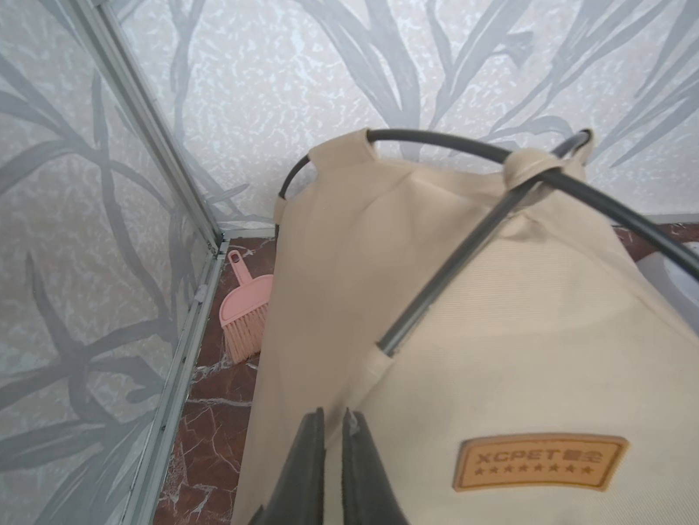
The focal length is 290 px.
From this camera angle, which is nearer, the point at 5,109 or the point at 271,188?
the point at 5,109

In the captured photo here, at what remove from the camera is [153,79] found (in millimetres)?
374

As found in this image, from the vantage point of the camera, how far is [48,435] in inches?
10.79

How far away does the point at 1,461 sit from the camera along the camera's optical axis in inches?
9.29

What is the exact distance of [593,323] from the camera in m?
0.120

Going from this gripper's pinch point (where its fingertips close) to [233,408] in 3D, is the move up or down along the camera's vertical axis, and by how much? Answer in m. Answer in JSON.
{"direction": "down", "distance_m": 0.131}

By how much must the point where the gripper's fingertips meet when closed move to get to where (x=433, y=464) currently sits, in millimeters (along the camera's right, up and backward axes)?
(35, -18, -13)

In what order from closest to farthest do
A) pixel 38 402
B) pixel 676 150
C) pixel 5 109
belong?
pixel 5 109, pixel 38 402, pixel 676 150

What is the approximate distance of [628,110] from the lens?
1.486 ft

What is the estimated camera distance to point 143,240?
410 millimetres

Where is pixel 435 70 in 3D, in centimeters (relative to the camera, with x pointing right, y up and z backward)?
(11.2, 23.7, -39.6)

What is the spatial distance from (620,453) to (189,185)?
1.835ft

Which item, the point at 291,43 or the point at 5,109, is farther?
the point at 291,43

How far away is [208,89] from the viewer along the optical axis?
0.389 meters

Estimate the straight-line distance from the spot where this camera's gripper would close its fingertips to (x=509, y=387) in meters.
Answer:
0.066

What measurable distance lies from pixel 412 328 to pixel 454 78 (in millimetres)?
414

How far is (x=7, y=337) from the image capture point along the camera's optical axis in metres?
0.242

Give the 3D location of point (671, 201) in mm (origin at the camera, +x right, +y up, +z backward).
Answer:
(600, 108, -587)

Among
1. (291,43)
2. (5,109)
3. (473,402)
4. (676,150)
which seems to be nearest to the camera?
(473,402)

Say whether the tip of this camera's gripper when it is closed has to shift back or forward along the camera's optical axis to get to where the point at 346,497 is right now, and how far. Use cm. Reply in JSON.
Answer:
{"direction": "back", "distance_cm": 2.8}

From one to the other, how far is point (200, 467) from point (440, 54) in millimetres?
560

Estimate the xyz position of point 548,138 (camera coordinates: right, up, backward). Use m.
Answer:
(0.309, 0.181, -0.480)

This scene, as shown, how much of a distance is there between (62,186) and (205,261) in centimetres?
29.7

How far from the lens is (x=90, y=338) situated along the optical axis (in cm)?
32.1

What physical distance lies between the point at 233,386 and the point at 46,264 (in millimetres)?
245

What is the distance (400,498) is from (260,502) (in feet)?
0.175

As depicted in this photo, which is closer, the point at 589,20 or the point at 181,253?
the point at 589,20
